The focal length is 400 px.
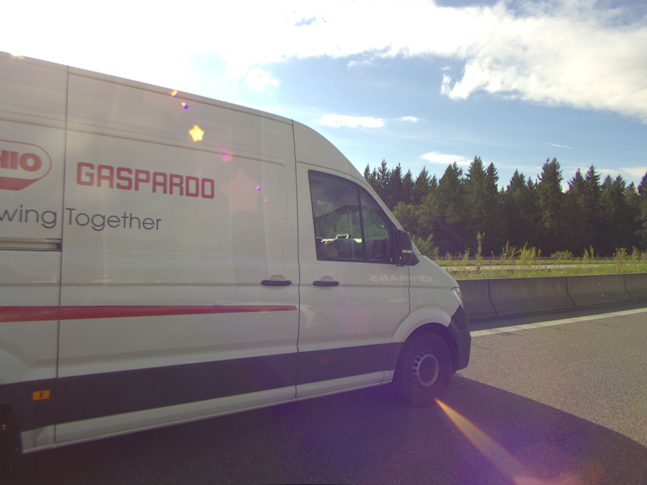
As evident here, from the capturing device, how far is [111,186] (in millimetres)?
2431

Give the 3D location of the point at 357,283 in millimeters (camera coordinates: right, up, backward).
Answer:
(281, -335, -3427)

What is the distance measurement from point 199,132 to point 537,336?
21.9 feet

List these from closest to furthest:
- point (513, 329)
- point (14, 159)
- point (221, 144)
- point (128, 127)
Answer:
1. point (14, 159)
2. point (128, 127)
3. point (221, 144)
4. point (513, 329)

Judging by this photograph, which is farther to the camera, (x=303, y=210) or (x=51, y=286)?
(x=303, y=210)

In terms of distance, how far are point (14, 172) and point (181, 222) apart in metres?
0.94

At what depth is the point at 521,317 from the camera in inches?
356

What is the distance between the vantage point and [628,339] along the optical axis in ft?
23.0

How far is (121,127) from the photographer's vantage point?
8.22ft

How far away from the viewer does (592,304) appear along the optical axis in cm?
1157

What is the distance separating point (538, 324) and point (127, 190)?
328 inches

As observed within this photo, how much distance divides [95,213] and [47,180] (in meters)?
0.30

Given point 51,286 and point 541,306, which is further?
point 541,306

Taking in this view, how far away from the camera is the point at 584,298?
39.2 feet

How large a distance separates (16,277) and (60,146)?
76cm

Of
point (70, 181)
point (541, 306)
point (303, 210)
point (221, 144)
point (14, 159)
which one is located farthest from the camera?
point (541, 306)

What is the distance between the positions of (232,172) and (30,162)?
121 cm

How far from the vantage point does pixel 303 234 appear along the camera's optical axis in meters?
3.26

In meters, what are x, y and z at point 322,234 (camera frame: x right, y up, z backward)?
(-0.01, 0.06, -3.29)

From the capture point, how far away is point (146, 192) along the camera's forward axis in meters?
2.55

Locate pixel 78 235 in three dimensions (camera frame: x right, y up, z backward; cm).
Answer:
(-146, 4, -231)

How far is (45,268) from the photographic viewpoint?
7.17ft
